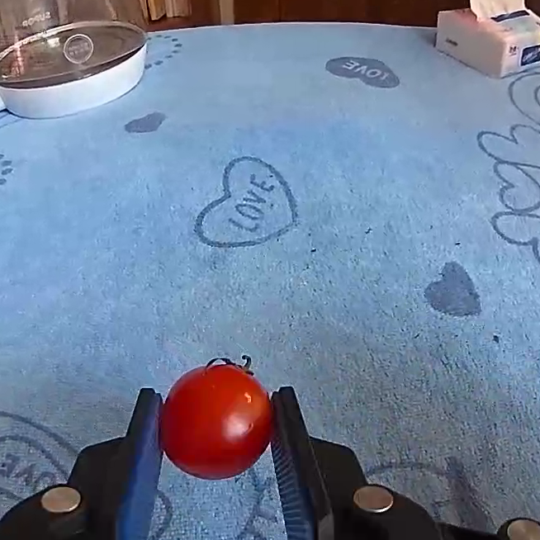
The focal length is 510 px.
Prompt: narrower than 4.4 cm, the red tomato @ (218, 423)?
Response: Yes.

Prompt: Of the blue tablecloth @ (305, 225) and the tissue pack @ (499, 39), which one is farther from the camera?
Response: The tissue pack.

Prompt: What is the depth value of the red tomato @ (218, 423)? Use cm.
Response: Roughly 10.8 cm.

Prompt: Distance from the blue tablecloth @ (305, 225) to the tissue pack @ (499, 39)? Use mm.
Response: Roughly 334 mm.

